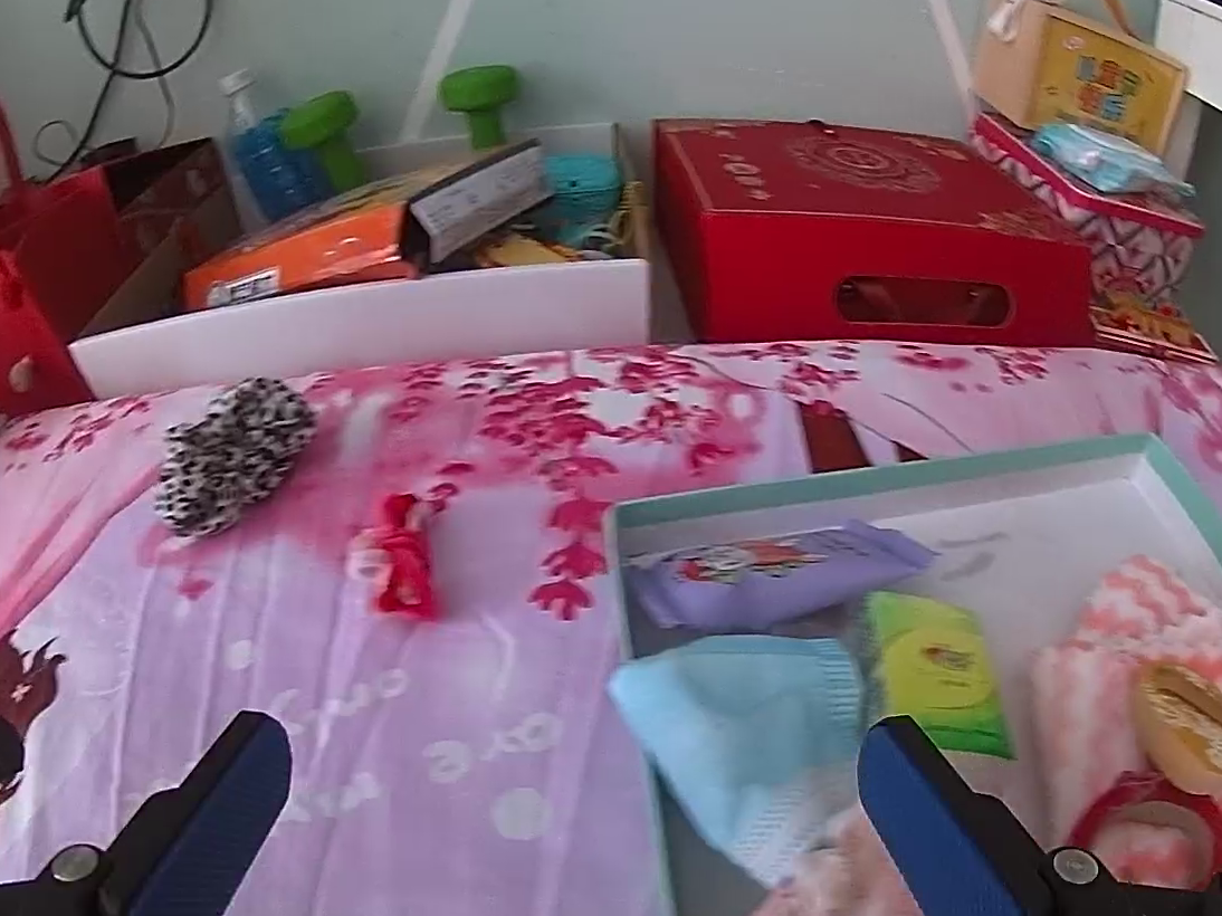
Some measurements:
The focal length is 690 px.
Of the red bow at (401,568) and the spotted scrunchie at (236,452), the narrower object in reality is the red bow.
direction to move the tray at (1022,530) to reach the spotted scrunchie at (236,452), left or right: left
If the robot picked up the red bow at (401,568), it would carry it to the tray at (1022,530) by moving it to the right in the frame.
